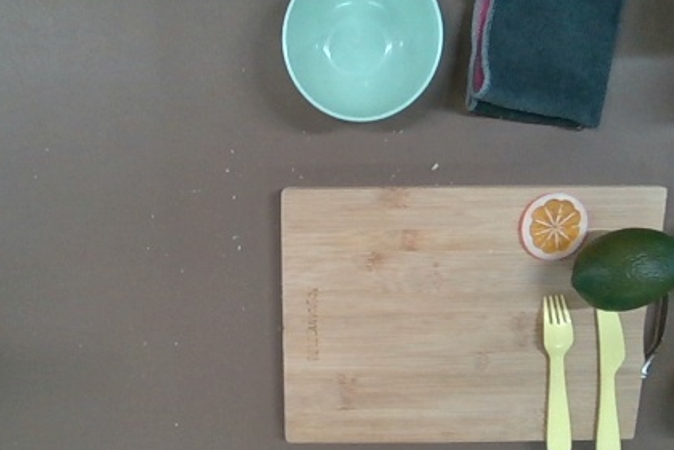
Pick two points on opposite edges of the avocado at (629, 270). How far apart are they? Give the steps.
True span ≈ 6.4 cm
Opposite edges: (629, 229), (629, 309)
Apparent span = 309 - 229 = 80 px
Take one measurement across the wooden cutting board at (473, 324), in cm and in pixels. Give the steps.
True span ≈ 23.7 cm
Opposite edges: (473, 187), (473, 441)
Apparent span = 441 - 187 = 254 px
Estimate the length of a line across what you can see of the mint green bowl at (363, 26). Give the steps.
True span ≈ 11.9 cm
Opposite edges: (283, 36), (442, 36)
Apparent span = 442 - 283 = 159 px
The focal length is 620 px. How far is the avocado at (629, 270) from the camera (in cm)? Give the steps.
Distance from the camera = focal length * true span / apparent span = 620 * 6.4 / 80 = 49.6 cm
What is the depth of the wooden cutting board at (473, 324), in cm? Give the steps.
Distance from the camera = focal length * true span / apparent span = 620 * 23.7 / 254 = 57.9 cm
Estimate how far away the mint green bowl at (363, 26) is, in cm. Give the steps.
Distance from the camera = focal length * true span / apparent span = 620 * 11.9 / 159 = 46.4 cm
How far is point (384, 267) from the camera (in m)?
0.544
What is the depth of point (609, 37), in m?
0.494
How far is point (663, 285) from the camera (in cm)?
48.1
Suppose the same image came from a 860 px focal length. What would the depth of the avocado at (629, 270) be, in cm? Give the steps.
Distance from the camera = focal length * true span / apparent span = 860 * 6.4 / 80 = 68.8 cm
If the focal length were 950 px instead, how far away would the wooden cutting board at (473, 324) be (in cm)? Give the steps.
Distance from the camera = focal length * true span / apparent span = 950 * 23.7 / 254 = 88.6 cm
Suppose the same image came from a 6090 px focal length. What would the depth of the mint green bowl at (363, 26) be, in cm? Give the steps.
Distance from the camera = focal length * true span / apparent span = 6090 * 11.9 / 159 = 455.8 cm
